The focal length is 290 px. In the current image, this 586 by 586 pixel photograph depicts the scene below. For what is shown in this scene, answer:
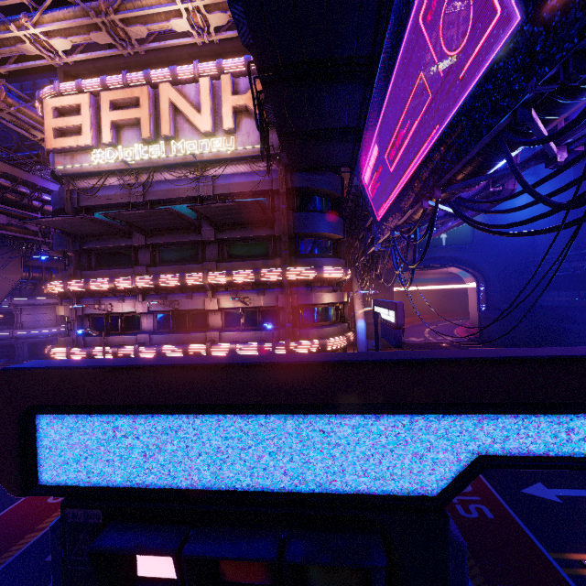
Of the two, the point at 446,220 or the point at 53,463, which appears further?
the point at 446,220

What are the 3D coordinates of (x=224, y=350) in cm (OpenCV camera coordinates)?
(-439, 368, 1886)

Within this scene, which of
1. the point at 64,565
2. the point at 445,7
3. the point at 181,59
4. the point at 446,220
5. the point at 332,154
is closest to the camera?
the point at 64,565

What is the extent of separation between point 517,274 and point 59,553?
47064mm

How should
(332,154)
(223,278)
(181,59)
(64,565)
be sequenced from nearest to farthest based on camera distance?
(64,565), (332,154), (223,278), (181,59)

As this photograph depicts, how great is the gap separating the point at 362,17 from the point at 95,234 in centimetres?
2015

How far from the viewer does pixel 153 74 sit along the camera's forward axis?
19438 millimetres

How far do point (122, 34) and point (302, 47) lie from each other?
15556 mm

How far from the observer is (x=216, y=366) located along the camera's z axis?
1857mm

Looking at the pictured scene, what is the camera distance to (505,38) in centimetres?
470

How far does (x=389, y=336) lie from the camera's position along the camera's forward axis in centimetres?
1128

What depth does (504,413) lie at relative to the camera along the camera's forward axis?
1.69 meters

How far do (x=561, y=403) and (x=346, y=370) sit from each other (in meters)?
1.21

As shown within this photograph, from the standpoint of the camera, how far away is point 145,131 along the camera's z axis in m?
18.5

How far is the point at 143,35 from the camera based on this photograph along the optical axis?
17.6m

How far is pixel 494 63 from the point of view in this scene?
5074 millimetres

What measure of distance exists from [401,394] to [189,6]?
22431 mm

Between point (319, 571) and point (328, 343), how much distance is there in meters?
17.3

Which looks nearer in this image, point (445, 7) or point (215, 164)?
point (445, 7)

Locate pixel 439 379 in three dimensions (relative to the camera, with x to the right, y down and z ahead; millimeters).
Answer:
(850, 504, 1706)

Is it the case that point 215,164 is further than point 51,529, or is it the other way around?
point 215,164

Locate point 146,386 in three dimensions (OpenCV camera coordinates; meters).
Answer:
(-0.96, 0.61, 1.91)

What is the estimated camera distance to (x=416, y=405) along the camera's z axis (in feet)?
5.72
